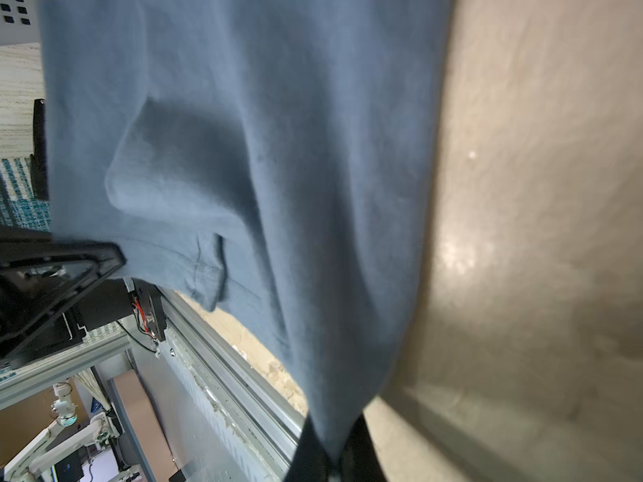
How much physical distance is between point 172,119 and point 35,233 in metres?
0.143

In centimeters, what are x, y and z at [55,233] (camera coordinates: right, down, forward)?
(-15.0, -0.4, 16.1)

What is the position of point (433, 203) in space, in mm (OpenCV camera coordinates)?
(25, -8, 60)

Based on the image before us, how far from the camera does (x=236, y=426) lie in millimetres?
224

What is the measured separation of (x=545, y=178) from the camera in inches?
1.84

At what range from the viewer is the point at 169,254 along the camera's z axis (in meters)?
0.155

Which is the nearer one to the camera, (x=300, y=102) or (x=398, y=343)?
(x=300, y=102)

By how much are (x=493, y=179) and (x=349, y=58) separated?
36 millimetres

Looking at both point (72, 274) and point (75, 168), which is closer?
point (75, 168)

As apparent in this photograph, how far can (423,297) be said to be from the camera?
0.073 meters

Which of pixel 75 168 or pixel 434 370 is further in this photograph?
pixel 75 168

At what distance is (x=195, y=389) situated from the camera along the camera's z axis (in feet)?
0.967

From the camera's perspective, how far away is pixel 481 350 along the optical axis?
0.065 metres

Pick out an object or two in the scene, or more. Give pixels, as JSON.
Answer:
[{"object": "grey cloth", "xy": [286, 167]}]

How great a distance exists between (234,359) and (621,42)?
0.721 ft

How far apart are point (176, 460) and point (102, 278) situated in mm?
630

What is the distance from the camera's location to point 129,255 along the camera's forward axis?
171mm

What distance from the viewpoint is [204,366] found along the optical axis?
0.261 meters
